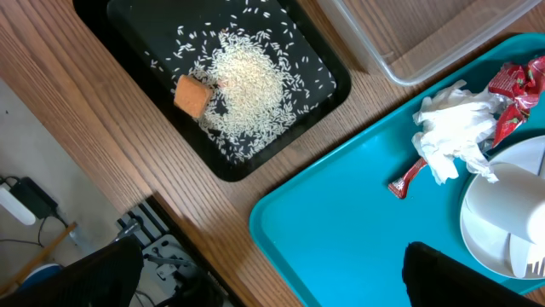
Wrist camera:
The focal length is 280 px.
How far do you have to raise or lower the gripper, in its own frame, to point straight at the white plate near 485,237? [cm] down 18.0 cm
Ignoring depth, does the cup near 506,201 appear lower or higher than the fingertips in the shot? higher
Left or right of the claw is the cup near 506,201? right
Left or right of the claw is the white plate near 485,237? right
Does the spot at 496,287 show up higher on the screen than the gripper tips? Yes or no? no
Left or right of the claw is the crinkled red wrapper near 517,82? right
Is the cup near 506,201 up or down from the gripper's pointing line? down
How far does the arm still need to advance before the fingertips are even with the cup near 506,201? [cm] about 16.8 cm
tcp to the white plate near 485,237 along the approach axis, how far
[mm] about 201 mm
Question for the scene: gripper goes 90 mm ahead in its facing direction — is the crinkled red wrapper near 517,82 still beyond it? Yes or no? yes
